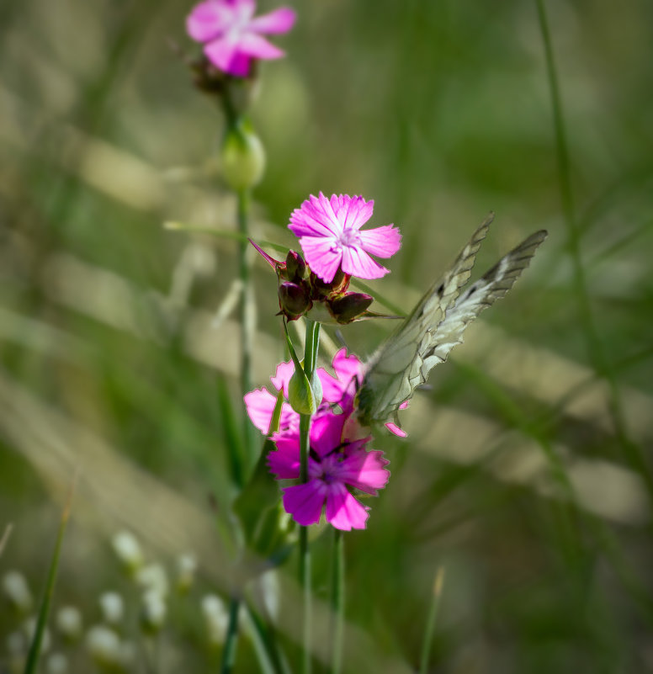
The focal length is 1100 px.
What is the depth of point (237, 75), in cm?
25.7
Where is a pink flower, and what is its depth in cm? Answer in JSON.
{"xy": [328, 474], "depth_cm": 20.3}
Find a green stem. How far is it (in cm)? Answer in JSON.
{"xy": [246, 321], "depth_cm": 25.6}
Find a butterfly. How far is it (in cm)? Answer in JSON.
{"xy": [436, 327], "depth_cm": 19.3}
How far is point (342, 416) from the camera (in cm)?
21.1
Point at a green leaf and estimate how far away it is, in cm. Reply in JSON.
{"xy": [48, 593], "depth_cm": 20.6}
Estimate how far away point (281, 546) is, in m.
0.219
